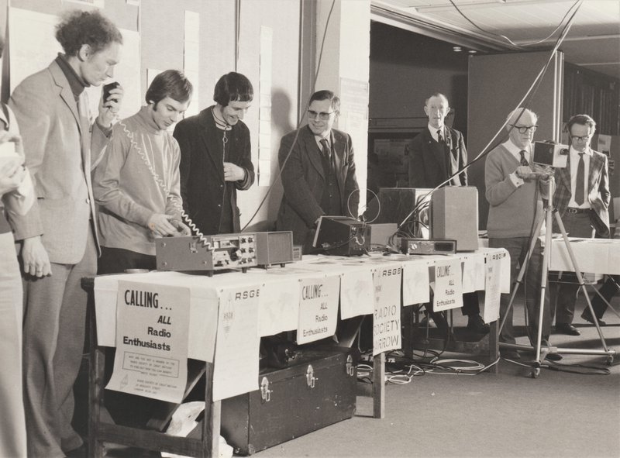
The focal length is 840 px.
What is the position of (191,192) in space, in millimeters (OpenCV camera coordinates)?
(-585, -180, 4168)

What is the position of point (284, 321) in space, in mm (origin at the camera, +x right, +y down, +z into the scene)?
(-100, 354, 3230)

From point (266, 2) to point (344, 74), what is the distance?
0.73 m

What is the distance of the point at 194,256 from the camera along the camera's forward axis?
3100 mm

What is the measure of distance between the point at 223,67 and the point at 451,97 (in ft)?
18.4

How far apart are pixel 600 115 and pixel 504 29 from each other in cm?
345

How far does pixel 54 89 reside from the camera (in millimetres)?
2990

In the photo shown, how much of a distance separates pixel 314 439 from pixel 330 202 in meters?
1.63

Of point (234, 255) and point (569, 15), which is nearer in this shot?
point (234, 255)

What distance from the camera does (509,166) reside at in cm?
546

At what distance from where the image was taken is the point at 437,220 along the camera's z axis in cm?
459

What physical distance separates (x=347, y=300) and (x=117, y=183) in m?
1.08

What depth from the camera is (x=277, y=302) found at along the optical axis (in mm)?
3178

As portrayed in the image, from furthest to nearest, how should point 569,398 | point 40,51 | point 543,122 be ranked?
point 543,122 > point 569,398 > point 40,51

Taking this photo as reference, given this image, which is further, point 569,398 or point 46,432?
point 569,398

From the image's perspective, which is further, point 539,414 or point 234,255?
point 539,414

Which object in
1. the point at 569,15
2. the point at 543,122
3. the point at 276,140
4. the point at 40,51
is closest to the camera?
the point at 40,51

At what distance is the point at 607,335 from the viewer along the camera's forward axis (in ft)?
20.9

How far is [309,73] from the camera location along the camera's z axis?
5.50 meters

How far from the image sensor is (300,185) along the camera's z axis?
4.64 meters

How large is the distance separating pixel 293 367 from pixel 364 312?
43 centimetres

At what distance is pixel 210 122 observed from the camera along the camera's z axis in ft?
13.7

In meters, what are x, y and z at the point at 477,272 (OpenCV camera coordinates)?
(0.92, 0.24, 4.64)
